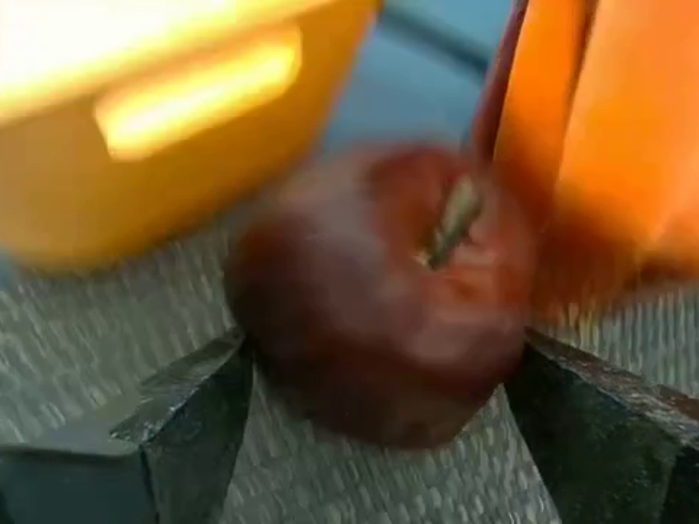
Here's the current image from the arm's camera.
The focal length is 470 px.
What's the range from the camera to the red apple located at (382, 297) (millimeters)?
The red apple located at (382, 297) sits about 81mm away.
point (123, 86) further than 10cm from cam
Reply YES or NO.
NO.
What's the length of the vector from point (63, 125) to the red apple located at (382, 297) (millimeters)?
About 65mm apart.
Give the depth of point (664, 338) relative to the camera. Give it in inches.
I'd estimate 7.2in.
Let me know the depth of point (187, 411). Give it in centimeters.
Around 7.0cm.
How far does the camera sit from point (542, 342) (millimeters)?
Around 92mm.
